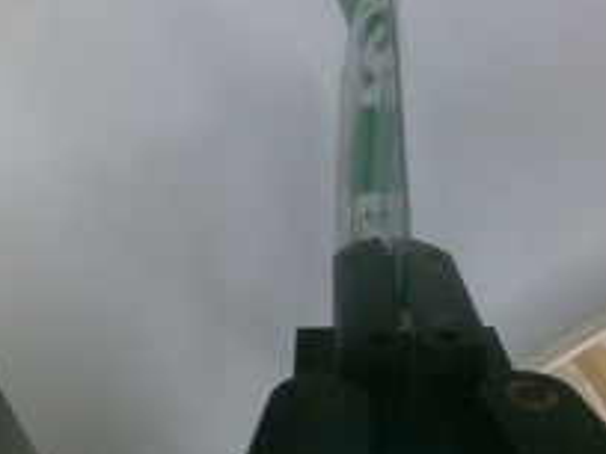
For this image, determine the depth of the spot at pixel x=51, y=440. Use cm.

34.6 centimetres

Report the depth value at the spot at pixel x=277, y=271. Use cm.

33.1 centimetres

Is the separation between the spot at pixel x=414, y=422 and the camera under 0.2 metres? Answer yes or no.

Yes

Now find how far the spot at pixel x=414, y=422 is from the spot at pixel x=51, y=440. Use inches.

12.4 inches

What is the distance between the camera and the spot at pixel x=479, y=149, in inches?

12.6 inches

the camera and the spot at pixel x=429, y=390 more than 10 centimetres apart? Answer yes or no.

No

